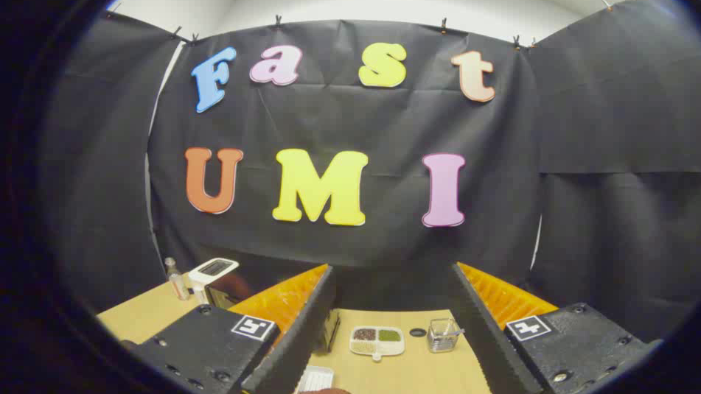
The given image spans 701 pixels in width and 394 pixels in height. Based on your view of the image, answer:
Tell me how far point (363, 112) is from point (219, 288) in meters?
0.849

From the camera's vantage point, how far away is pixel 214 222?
899mm

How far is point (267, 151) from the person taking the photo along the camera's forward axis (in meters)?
0.889

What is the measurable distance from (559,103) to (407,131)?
632 mm

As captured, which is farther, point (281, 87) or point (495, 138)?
point (281, 87)

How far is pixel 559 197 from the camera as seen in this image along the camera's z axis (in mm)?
619

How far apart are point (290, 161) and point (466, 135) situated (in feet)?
2.213

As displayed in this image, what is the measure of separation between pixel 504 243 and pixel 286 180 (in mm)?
890

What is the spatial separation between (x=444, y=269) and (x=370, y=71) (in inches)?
36.85

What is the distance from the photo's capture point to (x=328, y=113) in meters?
0.849

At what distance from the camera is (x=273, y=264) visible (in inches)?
34.77

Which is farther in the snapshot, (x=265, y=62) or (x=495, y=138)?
(x=265, y=62)

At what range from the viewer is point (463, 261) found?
2.647 ft

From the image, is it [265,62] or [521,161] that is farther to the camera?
[265,62]

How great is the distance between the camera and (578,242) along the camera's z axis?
1.673 feet

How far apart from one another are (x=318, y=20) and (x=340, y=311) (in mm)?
1414

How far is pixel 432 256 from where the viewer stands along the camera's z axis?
2.701ft

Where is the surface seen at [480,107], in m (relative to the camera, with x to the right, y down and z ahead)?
(0.492, -0.398, 0.755)

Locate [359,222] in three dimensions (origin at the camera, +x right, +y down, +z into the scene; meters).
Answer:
(0.030, 0.104, 0.857)

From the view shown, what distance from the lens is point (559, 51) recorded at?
0.458 m

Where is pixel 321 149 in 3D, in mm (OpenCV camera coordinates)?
(-112, -202, 871)
